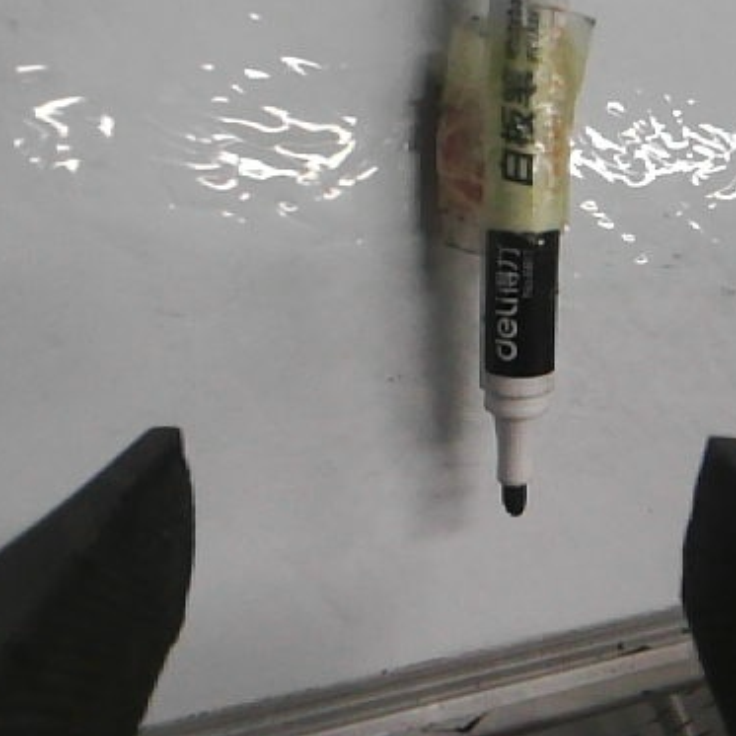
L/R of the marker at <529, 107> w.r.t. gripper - right
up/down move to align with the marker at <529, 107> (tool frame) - up by 28 millimetres
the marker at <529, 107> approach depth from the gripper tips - 81 millimetres
